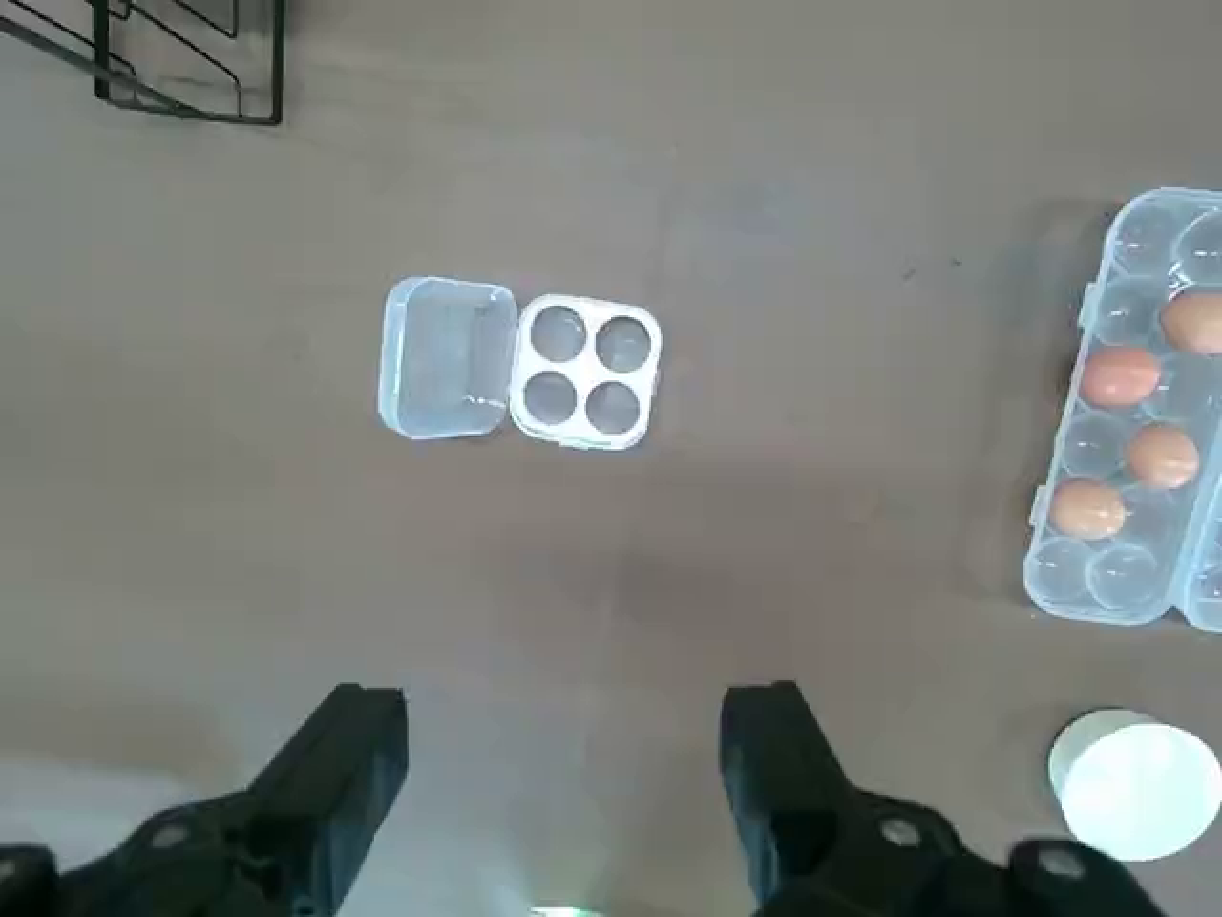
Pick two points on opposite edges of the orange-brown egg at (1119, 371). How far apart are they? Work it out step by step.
Real size ≈ 4.0 cm
Edges: (1119, 348), (1119, 405)
Size in the image = 405 - 348 = 57 px
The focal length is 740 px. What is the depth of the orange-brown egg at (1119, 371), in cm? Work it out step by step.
Distance = focal length × real size / size in the image = 740 × 4.0 / 57 = 51.9 cm
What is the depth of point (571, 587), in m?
0.597
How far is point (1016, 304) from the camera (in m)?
0.536
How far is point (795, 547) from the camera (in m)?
0.582
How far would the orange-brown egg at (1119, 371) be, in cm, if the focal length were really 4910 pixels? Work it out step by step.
Distance = focal length × real size / size in the image = 4910 × 4.0 / 57 = 344.6 cm
